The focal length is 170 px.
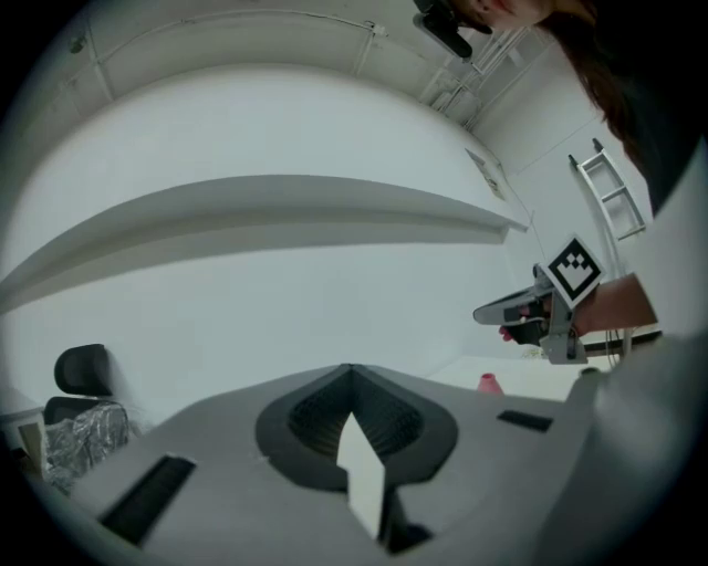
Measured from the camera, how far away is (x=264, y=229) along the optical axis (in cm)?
50.5

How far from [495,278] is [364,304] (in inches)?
39.32

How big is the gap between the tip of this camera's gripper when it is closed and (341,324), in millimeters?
419

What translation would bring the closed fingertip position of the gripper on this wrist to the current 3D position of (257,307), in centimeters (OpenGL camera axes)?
(-28.6, -1.9, -33.6)

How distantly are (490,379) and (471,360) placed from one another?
0.42 metres

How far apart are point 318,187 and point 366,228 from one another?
24.7cm

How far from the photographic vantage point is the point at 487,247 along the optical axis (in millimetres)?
991

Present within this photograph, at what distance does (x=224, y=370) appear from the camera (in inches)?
14.57

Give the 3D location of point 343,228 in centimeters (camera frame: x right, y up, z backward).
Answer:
(-3.5, 20.6, -60.6)

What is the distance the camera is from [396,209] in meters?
0.70

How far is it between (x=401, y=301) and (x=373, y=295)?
0.12 m

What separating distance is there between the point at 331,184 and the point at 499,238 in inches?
57.91

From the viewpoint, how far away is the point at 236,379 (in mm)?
376

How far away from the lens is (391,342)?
56.3 cm

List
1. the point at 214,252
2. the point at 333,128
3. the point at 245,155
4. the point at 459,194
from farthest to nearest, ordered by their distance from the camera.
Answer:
the point at 459,194
the point at 333,128
the point at 214,252
the point at 245,155

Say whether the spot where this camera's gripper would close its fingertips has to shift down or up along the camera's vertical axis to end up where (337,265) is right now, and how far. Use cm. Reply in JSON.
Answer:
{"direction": "up", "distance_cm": 11.2}

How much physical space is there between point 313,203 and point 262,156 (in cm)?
22.9

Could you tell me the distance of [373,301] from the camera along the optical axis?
577 millimetres

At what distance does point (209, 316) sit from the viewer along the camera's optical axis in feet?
1.28

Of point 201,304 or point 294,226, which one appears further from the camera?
point 294,226

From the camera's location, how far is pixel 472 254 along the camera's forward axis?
34.76 inches

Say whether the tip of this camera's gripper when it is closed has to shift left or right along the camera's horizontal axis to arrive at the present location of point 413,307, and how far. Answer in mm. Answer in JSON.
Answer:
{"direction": "right", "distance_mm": 228}

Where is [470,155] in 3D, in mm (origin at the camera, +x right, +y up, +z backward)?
(1124, 1224, -1164)

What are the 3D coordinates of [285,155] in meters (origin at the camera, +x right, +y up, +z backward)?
(-0.203, 0.390, -0.415)

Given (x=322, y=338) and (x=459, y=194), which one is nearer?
(x=322, y=338)

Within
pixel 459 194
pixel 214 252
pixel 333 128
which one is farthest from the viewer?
pixel 459 194

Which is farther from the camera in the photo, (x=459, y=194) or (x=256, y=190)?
(x=459, y=194)
